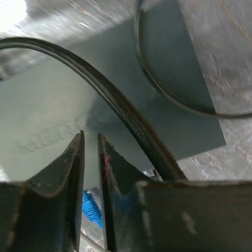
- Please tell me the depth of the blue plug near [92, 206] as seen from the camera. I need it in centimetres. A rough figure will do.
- Approximately 20 centimetres
